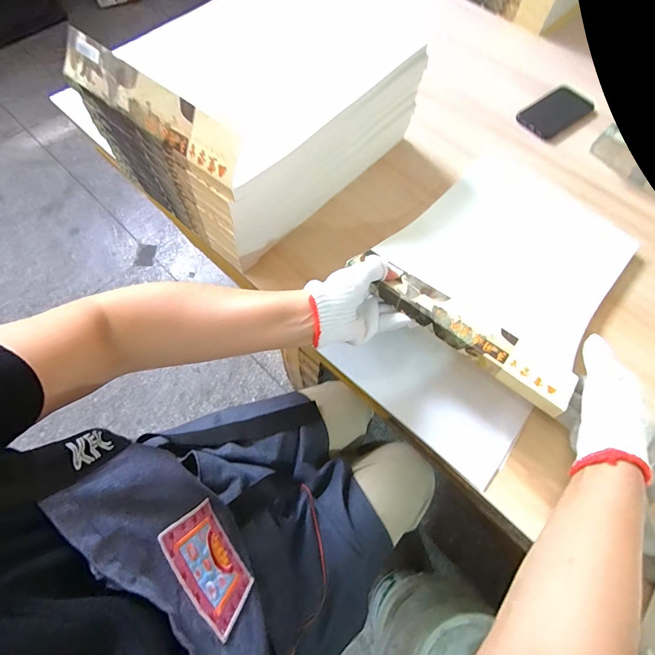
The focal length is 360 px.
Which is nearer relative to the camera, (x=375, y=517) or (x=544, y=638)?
(x=544, y=638)

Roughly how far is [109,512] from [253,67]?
2.086ft

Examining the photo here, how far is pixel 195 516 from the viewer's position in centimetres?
29.6

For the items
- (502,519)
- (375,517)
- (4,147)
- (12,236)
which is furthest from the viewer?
(4,147)

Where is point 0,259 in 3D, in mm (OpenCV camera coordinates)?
(-1303, -272, 1417)

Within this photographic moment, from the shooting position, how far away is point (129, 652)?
18.3cm

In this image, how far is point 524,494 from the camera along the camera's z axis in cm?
38.6

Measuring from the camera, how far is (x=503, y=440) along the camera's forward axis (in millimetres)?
414

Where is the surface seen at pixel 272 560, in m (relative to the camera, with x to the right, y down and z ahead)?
(-0.064, 0.270, 0.412)

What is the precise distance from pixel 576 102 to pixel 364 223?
19.44 inches

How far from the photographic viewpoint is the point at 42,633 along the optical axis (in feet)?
0.540

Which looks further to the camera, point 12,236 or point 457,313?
point 12,236

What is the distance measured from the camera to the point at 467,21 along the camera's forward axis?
0.768 meters

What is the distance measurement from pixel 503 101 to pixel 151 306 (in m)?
0.700

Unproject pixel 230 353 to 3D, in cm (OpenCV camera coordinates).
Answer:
(-9.6, 2.6, 35.5)

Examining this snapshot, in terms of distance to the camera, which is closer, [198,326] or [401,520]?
[198,326]

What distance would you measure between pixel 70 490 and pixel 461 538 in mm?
1118

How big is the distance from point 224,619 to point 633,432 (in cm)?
37.4

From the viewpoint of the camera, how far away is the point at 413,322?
39.8 centimetres

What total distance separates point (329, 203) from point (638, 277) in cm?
46.1

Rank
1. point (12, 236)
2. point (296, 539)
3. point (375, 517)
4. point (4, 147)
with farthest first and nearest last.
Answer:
1. point (4, 147)
2. point (12, 236)
3. point (375, 517)
4. point (296, 539)

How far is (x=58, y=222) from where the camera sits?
1.461m

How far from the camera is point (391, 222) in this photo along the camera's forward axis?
1.745 ft
